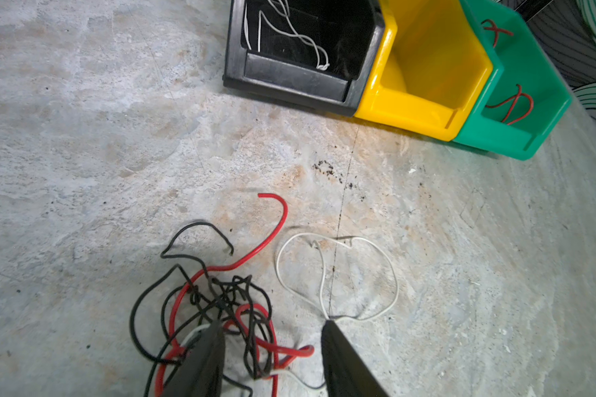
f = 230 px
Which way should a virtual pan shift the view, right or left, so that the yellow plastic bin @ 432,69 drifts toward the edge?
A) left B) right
A
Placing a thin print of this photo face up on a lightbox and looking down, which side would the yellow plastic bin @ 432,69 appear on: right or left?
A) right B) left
A
